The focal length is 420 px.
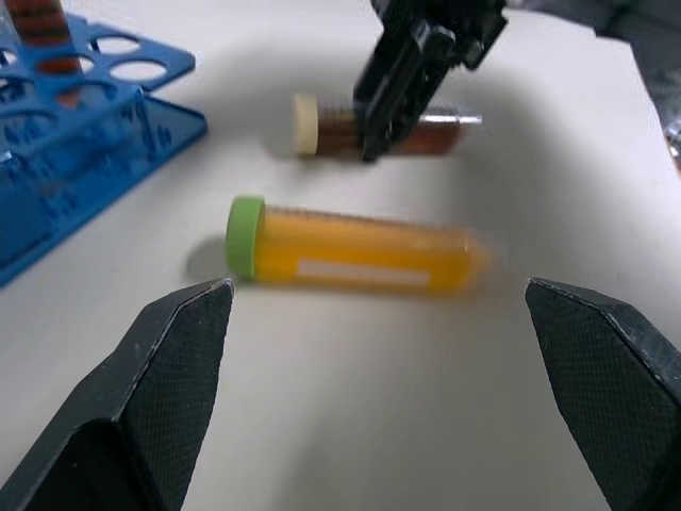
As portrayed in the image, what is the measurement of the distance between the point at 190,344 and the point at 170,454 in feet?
0.060

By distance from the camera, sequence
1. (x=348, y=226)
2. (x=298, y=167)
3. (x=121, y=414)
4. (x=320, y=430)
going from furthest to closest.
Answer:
(x=298, y=167) > (x=348, y=226) > (x=320, y=430) > (x=121, y=414)

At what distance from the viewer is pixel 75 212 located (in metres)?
0.198

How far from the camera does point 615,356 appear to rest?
6.8 cm

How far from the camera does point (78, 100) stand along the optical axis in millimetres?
193

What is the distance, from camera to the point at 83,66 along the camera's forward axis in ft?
0.712

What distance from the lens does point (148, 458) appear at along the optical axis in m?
0.060

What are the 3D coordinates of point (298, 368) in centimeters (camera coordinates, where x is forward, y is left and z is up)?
(15.5, 1.5, -4.1)

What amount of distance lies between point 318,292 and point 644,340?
0.129 m

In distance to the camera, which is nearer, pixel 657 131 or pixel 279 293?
pixel 279 293

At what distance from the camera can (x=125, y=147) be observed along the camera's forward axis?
0.748 feet

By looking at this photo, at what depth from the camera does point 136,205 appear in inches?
8.34

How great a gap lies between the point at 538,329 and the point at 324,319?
9.3 cm

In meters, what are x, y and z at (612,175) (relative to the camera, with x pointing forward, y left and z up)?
(0.269, -0.176, 0.053)

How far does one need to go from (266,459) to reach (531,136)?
270 mm

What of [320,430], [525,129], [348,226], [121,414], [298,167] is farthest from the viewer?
[525,129]

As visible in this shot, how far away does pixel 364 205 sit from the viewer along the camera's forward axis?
0.224 metres

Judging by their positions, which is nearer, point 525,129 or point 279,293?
point 279,293

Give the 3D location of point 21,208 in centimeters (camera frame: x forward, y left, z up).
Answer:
(16.8, 12.9, 2.0)

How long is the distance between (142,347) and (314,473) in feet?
0.285

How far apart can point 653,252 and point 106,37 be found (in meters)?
0.327

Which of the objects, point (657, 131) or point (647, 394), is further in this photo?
point (657, 131)

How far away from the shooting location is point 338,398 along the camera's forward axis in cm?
14.8
